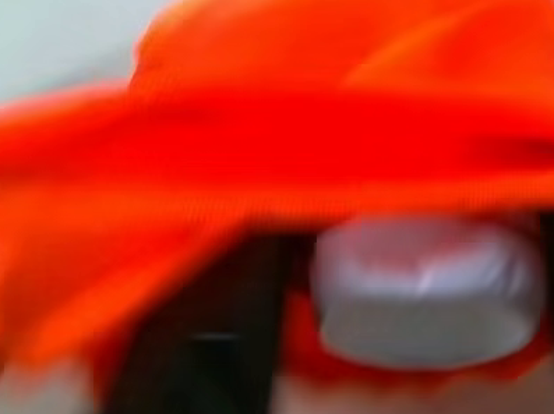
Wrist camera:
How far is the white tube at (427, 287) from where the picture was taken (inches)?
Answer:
~2.8 inches
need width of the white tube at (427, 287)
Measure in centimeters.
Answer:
~3.2 centimeters
